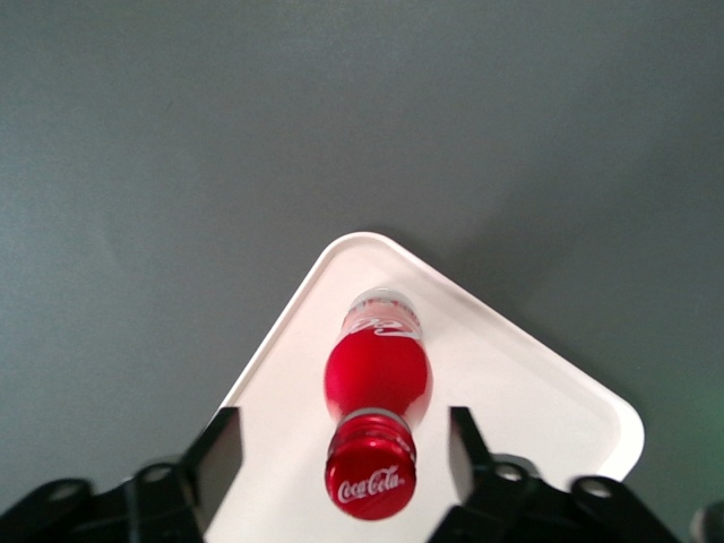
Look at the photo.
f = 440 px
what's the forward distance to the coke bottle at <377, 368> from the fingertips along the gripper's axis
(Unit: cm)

3.1 cm.

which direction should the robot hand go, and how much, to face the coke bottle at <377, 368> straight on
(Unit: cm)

Right 1.4 cm; up 0.9 cm.

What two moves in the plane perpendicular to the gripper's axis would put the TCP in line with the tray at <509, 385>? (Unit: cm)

Right 11.1 cm; down 4.8 cm.

